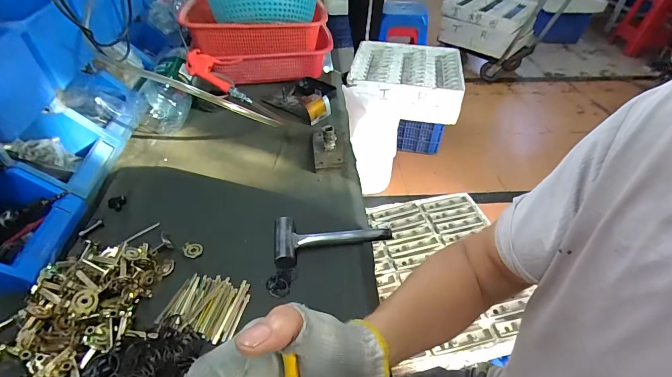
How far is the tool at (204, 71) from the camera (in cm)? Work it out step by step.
Opposite edges: (186, 65), (252, 101)
Real size across the view ~ 17.5 cm
Size in pixels = sqrt((252 - 186)**2 + (101 - 65)**2) = 75 px
Focal length ~ 350 px
Distance from the camera = focal length * real size / size in pixels = 350 * 17.5 / 75 = 81.7 cm
